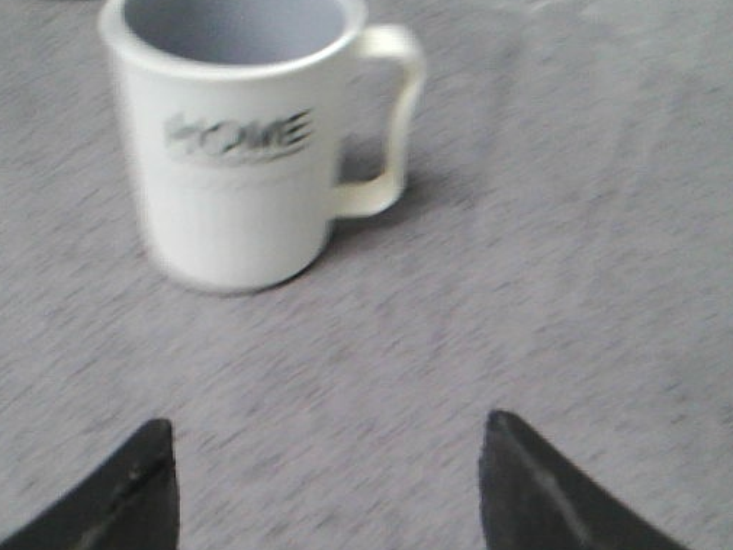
**Question:** is the camera less than 10 centimetres away from the spot at pixel <500, 289>
**Answer:** No

**Question:** how about the spot at pixel <86, 350>, is it farther than 36 centimetres from the camera
**Answer:** No

**Question:** Say how far the spot at pixel <19, 60> is from the spot at pixel <86, 350>. Report lengths in centimeters. Just the number.
**Answer:** 21.2

**Question:** which one closer to camera, the spot at pixel <250, 479> or the spot at pixel <275, 16>?
**Answer:** spot at pixel <250, 479>

**Question:** checking depth order, the spot at pixel <238, 266> or the spot at pixel <19, 60> nearer the camera?
**Answer:** spot at pixel <238, 266>

**Question:** Camera distance of the spot at pixel <698, 542>? Report lengths in centimeters. Just the number.
**Answer:** 22.6

**Question:** The spot at pixel <238, 266> and the spot at pixel <698, 542>: distance? Report lengths in centimeters. Just the number.
**Answer:** 17.8

